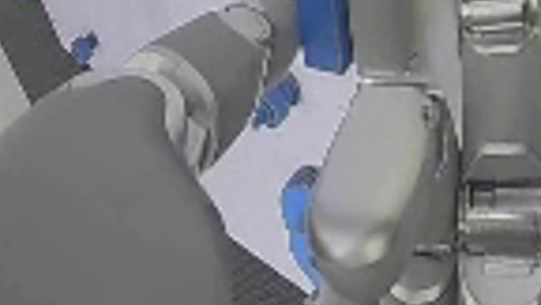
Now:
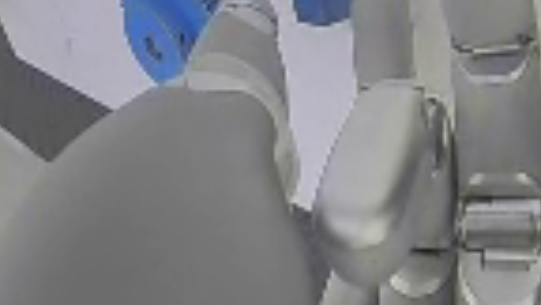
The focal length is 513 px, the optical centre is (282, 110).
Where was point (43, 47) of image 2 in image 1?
hidden
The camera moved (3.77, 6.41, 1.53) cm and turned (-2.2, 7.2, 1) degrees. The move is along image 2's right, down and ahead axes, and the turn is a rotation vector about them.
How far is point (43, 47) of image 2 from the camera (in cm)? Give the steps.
Match in image 1: hidden, so can't triangulate
Estimated depth: about 32.1 cm
